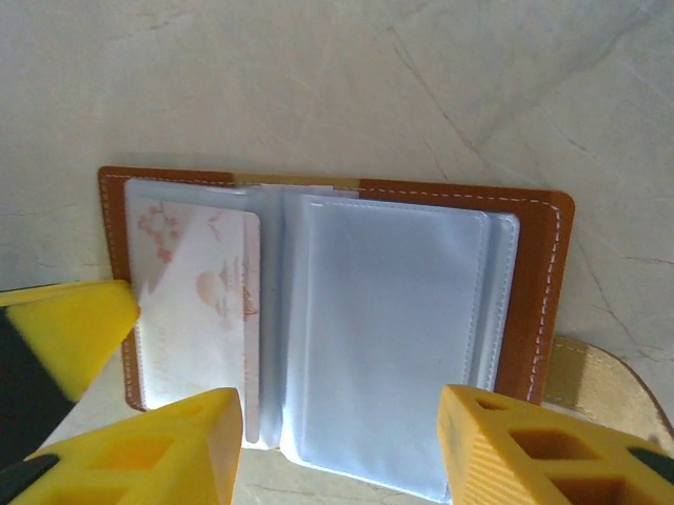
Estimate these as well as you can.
Prompt: Should a hand pushing the credit card located at [200, 317] toward the gripper rest on its right side, camera's view? Answer in JSON.
Response: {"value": "no"}

Prompt: Someone sees this photo reflected in a mirror. Which half, left or right, should they look at to find the credit card located at [200, 317]? Answer in JSON.
Response: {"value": "right"}

Prompt: Is the claim 'the card holder located at [541, 284] is not on the left side of the photo' correct? Answer in JSON.
Response: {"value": "yes"}

